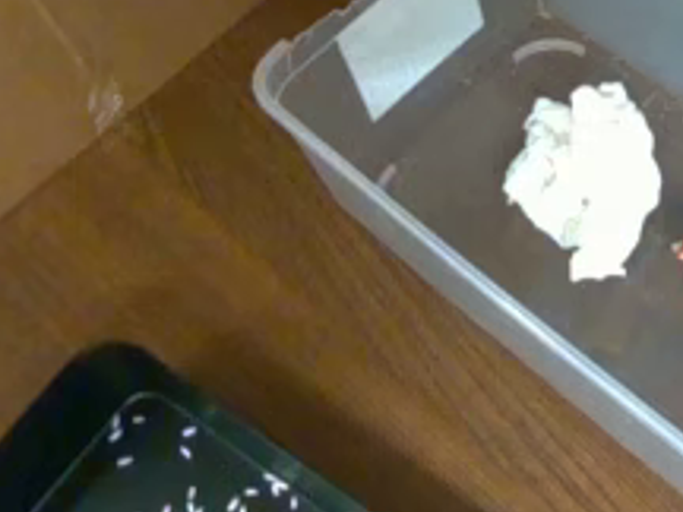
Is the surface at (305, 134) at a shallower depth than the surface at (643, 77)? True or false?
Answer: True
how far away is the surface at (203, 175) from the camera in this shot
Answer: It's about 56.9 cm away.
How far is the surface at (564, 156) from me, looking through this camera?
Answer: 48.4 cm.
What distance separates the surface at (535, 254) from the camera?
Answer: Close to 48.9 cm.
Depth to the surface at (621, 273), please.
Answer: Approximately 47.0 cm.
